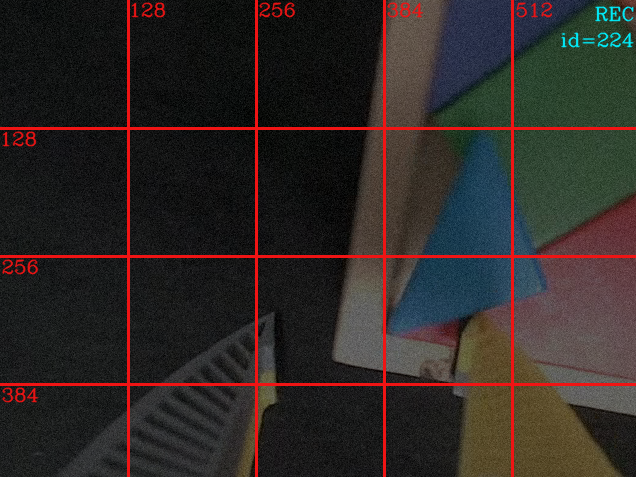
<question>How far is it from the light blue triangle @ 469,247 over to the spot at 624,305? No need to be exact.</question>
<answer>Approx. 4 centimetres</answer>
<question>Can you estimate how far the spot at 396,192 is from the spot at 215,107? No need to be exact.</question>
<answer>Approx. 4 centimetres</answer>
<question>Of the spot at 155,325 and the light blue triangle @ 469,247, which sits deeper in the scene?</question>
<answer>The spot at 155,325</answer>
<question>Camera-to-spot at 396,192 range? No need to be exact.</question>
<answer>Approx. 12 centimetres</answer>
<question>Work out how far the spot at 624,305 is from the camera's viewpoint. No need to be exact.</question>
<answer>Approx. 12 centimetres</answer>
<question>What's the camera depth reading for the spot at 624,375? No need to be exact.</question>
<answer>Approx. 13 centimetres</answer>
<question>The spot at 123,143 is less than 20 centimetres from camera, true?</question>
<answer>Yes</answer>
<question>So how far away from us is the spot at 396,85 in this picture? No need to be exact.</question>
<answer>Approx. 11 centimetres</answer>
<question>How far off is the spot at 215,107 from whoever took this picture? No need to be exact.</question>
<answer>Approx. 12 centimetres</answer>
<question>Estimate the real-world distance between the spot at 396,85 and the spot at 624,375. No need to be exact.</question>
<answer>Approx. 9 centimetres</answer>
